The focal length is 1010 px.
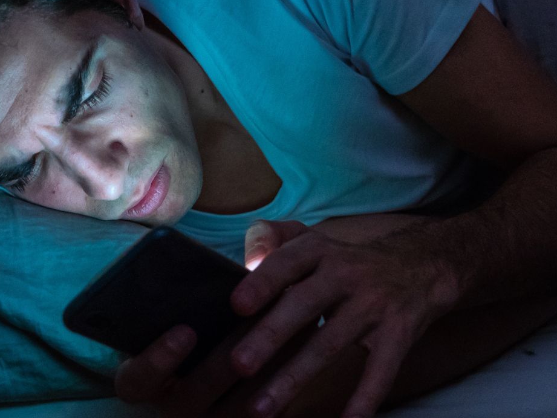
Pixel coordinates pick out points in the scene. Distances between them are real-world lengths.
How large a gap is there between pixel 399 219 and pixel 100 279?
0.51 m

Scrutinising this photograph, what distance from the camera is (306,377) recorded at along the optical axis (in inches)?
27.1

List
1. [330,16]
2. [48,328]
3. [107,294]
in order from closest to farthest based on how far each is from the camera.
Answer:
[107,294]
[48,328]
[330,16]

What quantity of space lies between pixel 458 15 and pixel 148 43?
0.31 m

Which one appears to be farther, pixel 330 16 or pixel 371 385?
pixel 330 16

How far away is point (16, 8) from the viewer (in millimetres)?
916

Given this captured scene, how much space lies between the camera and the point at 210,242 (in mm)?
1041

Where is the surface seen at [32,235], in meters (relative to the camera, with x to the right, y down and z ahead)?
(-0.21, 0.02, 0.86)

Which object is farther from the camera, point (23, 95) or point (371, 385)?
point (23, 95)

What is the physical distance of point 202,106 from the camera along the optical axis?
107cm

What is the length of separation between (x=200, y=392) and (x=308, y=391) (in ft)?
0.45

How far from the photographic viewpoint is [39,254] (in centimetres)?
84

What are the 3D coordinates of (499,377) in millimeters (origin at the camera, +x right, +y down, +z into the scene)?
(198, 150, 925)

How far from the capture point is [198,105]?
107cm

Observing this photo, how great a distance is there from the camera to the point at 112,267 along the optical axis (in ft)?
2.06

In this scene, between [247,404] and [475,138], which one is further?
[475,138]

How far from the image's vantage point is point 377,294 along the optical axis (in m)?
0.74

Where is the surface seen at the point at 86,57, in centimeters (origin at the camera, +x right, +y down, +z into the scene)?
(-18, -14, 92)

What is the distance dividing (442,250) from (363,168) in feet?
0.82

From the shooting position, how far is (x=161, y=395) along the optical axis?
762 millimetres

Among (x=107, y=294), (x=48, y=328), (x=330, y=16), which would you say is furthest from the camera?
(x=330, y=16)

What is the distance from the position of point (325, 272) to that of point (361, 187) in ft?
1.22

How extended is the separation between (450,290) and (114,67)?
0.37 metres
